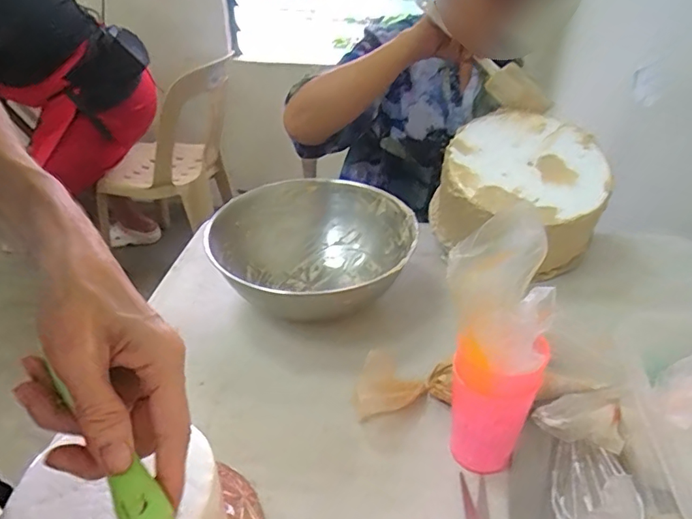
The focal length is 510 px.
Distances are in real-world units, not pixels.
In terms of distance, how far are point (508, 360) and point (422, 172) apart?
74.5cm

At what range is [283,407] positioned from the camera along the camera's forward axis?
51.6 cm

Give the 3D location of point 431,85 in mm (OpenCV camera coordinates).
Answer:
(178, -364, 1076)

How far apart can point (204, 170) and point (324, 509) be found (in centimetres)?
172.2

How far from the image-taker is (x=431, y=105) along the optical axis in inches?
43.07

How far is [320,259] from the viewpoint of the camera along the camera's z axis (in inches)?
28.44

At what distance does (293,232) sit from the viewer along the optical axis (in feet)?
2.431

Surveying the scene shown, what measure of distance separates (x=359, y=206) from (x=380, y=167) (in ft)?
1.224

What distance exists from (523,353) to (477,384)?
50 millimetres

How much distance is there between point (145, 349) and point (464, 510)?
0.302m

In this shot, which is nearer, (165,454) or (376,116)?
(165,454)

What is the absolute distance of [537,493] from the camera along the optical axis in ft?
1.524

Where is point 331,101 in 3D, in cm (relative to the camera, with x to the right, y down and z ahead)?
(-2.5, -28.1, 91.4)

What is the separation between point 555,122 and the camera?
74.7 cm

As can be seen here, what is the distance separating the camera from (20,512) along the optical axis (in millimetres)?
306

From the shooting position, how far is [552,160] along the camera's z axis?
2.228 feet

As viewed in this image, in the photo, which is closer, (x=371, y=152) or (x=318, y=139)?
(x=318, y=139)

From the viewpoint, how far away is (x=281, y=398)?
0.527 meters

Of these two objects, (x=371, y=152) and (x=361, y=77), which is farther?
(x=371, y=152)

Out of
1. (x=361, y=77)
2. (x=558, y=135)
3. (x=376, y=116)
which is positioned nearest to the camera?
(x=558, y=135)

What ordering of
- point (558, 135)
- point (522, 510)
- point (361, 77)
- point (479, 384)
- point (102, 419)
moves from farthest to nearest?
point (361, 77)
point (558, 135)
point (522, 510)
point (479, 384)
point (102, 419)

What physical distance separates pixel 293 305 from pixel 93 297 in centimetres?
29.8

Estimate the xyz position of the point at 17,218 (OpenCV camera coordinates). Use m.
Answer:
(-0.179, -0.022, 0.280)
